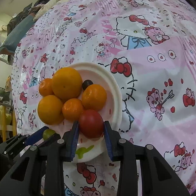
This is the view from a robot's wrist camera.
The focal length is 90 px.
Which of the large tomato @ (x=91, y=123) and the point at (x=48, y=40) is at the front, depth-wise?
Answer: the large tomato @ (x=91, y=123)
How do the point at (x=131, y=85) and the point at (x=111, y=67) compare, which is closer to the camera?
Answer: the point at (x=131, y=85)
Camera distance of the point at (x=131, y=57) in centimeters? A rough figure will do. Write numbers in words.
Answer: fifteen centimetres
